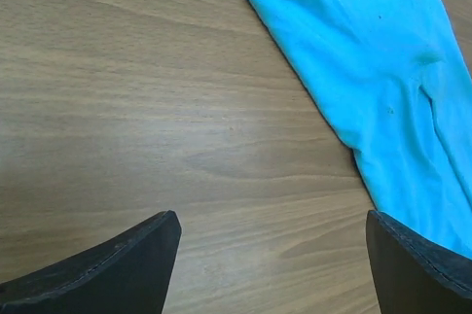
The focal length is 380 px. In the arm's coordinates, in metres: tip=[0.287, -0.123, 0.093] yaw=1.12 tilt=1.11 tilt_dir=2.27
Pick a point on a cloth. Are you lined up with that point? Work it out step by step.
Cloth: pixel (352, 11)
Spot straight below the gripper: (181, 214)
Error right in the picture ≈ 0.126 m
Error up in the picture ≈ 0.152 m
Picture right, in the arm's axes = (cos(yaw), sin(yaw)) = (cos(1.12), sin(1.12)) = (0.436, 0.900)
Picture up, in the arm's axes = (-sin(yaw), cos(yaw)) = (-0.900, 0.436)
Move = error right · picture right + error up · picture up = 0.126 · (0.436, 0.900) + 0.152 · (-0.900, 0.436) = (-0.082, 0.180) m
Goal = tip + move = (0.287, -0.123) + (-0.082, 0.180) = (0.205, 0.057) m
Length of the move = √((-0.082)² + 0.180²) = 0.198 m
Lined up (within 0.02 m)? 0.198 ≥ 0.02, so no
